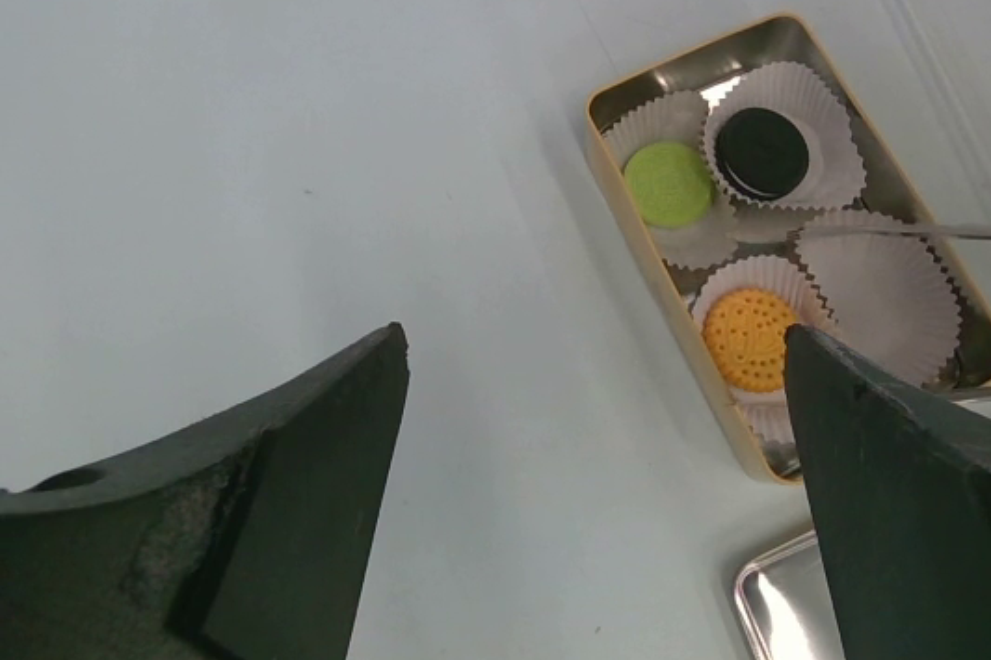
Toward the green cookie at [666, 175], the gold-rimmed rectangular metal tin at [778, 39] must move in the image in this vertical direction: down.
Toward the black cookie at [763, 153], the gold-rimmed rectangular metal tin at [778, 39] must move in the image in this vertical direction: down.
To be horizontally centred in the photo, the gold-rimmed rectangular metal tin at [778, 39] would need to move left.
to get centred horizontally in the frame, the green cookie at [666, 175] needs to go left.
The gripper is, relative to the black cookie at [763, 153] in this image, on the left.
